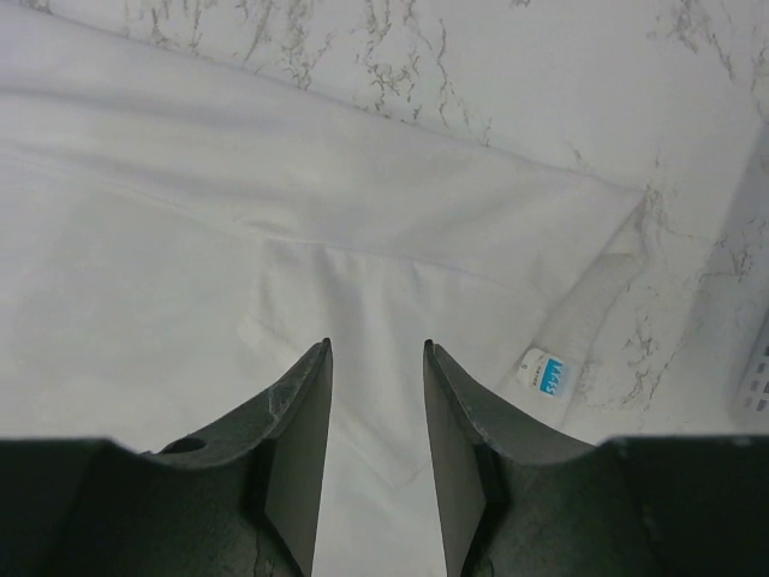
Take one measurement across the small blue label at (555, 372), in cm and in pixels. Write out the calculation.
True size ≈ 2.1 cm
Edges: (548, 393), (560, 361)
Apparent size = √((560 − 548)² + (393 − 361)²) = 34 px
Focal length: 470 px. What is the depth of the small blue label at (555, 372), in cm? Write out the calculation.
Distance from the camera = focal length × true size / apparent size = 470 × 2.1 / 34 = 29.0 cm
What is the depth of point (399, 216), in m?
0.295
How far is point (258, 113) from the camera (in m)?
0.302
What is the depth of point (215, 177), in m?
0.302
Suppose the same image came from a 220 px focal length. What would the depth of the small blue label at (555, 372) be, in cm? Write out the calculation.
Distance from the camera = focal length × true size / apparent size = 220 × 2.1 / 34 = 13.6 cm
